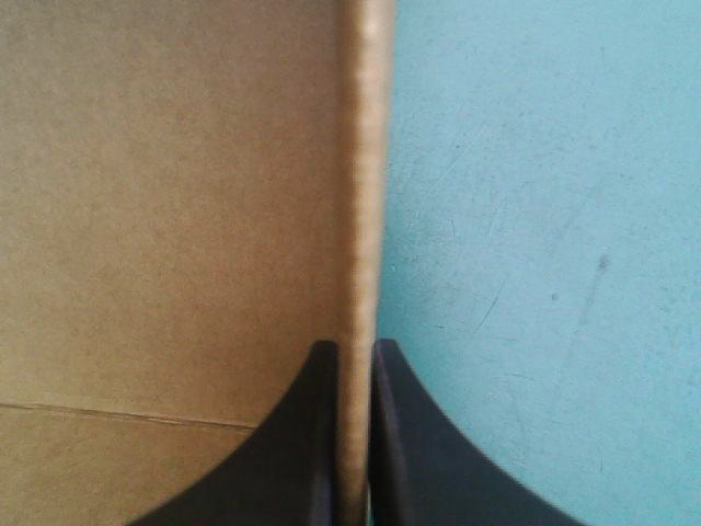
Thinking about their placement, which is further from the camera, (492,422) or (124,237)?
(492,422)

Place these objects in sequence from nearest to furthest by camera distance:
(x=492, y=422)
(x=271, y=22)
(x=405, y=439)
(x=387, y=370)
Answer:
(x=405, y=439), (x=387, y=370), (x=271, y=22), (x=492, y=422)

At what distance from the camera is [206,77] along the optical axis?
0.510ft

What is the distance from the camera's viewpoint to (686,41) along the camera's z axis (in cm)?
36.1

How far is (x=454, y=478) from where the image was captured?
0.070 meters

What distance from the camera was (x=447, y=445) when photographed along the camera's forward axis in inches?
3.12

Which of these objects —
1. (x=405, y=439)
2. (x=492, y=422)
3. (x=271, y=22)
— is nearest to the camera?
(x=405, y=439)

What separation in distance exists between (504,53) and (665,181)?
0.133m

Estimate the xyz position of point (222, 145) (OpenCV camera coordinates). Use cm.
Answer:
(-3.7, -2.7, 16.0)

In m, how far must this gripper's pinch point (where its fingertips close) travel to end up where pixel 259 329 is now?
0.061

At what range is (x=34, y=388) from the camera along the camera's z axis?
19.7 centimetres

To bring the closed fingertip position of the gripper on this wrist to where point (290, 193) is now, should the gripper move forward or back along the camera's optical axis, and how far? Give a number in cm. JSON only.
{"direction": "forward", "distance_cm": 3.9}

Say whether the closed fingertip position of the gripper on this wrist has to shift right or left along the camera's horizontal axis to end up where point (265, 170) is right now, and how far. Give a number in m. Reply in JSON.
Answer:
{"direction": "left", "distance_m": 0.026}

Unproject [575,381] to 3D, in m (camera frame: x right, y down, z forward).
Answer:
(0.138, 0.088, 0.332)

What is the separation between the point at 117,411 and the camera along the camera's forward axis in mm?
193

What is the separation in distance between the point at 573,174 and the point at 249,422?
26.6cm

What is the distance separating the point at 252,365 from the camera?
0.589 feet

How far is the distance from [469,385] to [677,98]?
0.756ft

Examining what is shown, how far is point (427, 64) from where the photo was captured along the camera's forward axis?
37.3 cm

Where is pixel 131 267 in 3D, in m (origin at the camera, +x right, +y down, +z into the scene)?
(-0.070, 0.010, 0.177)

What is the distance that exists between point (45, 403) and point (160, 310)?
62 mm

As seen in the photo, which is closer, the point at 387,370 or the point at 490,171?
the point at 387,370

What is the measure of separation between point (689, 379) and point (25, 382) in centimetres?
34.8

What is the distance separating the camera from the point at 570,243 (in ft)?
1.136

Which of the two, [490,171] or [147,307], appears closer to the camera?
[147,307]

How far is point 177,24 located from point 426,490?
0.450 ft

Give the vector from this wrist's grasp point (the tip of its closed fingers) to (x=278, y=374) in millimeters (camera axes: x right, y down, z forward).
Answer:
(-25, 13, 57)
